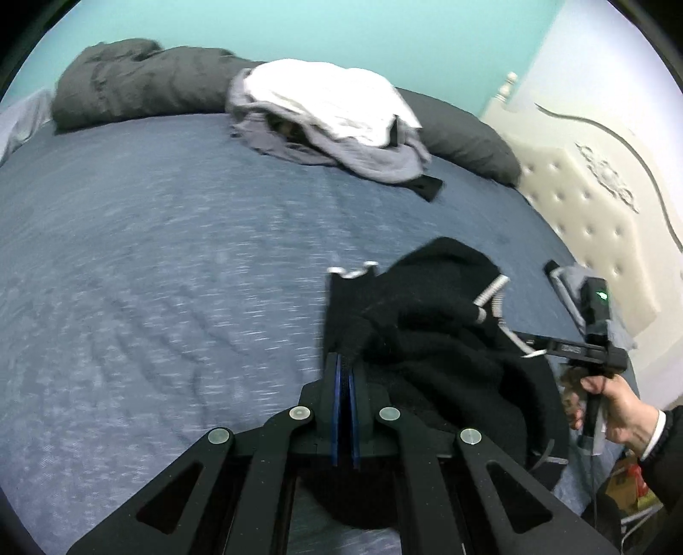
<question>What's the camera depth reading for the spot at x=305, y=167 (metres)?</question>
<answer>0.467</answer>
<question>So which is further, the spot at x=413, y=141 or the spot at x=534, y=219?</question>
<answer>spot at x=534, y=219</answer>
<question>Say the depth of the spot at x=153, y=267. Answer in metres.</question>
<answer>0.227</answer>
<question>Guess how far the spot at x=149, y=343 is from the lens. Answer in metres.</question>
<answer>0.183</answer>
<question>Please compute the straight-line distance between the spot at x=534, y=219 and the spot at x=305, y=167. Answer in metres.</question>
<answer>0.903</answer>
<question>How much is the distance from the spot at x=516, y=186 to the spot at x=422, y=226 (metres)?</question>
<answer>0.848</answer>
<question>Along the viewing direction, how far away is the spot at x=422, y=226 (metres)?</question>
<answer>0.479</answer>
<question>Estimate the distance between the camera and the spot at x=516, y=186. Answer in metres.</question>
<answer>0.930</answer>
